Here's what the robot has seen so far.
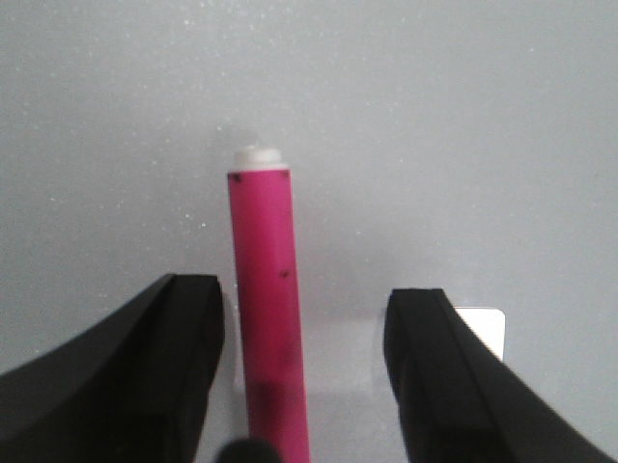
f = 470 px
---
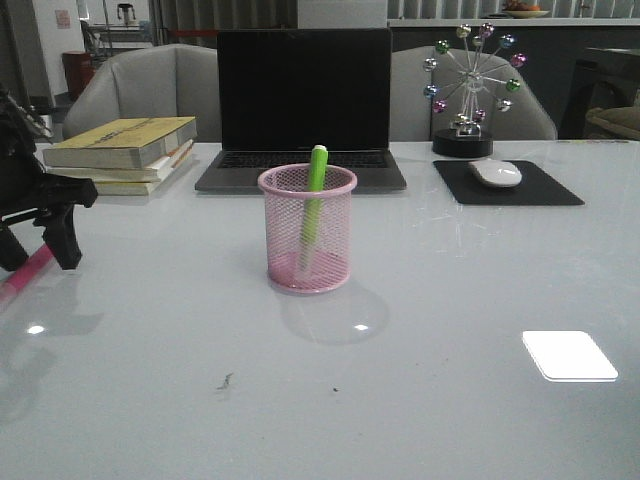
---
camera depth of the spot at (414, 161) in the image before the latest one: 131 millimeters.
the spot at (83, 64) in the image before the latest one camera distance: 121 millimeters.
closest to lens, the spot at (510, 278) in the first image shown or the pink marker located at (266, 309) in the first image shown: The pink marker located at (266, 309) in the first image shown.
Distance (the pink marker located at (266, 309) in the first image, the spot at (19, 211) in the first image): 68 millimeters.
